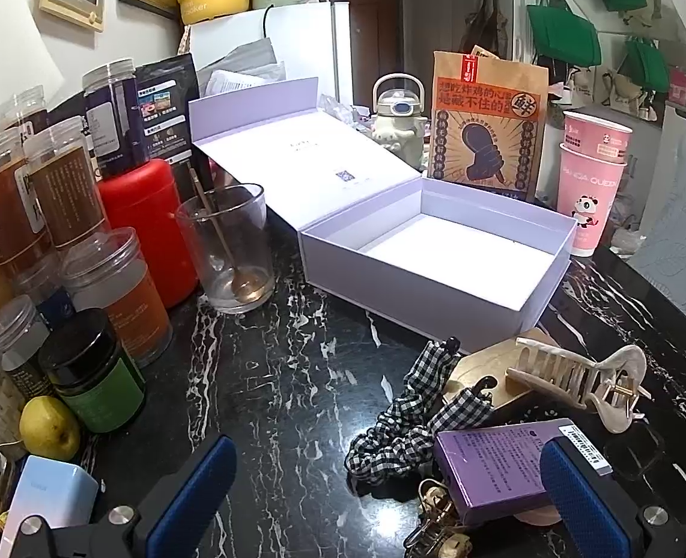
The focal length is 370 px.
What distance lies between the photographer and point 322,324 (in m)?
0.329

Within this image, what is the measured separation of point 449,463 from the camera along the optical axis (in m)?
0.151

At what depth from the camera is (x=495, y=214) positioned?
0.434 meters

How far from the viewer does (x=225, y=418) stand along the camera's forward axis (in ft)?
0.818

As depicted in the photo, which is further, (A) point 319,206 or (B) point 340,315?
(A) point 319,206

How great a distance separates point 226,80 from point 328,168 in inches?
14.54

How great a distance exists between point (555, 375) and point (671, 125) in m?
1.814

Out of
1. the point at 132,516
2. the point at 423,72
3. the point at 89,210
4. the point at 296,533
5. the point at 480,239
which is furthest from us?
the point at 423,72

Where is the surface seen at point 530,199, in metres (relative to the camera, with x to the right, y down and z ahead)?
(0.255, -0.118, 0.457)

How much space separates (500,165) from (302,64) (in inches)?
32.85

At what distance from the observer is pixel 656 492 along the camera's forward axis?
0.475 feet

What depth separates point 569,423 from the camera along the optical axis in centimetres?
17.4

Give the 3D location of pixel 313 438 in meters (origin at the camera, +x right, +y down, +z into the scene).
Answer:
(-0.021, 0.105, 0.230)

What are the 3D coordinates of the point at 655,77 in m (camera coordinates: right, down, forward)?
(1.882, -1.405, 1.445)

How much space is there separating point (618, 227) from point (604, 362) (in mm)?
1868

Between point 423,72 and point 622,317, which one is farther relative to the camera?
point 423,72

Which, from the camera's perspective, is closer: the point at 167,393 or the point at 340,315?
the point at 167,393

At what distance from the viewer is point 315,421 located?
24.1cm

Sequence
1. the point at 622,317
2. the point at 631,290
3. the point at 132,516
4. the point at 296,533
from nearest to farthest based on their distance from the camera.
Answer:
the point at 132,516
the point at 296,533
the point at 622,317
the point at 631,290

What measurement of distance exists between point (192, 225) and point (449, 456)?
0.863 feet

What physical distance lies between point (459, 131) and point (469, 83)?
7.0 cm

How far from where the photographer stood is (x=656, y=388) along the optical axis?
21.7 cm

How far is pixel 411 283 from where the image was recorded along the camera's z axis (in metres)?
0.289
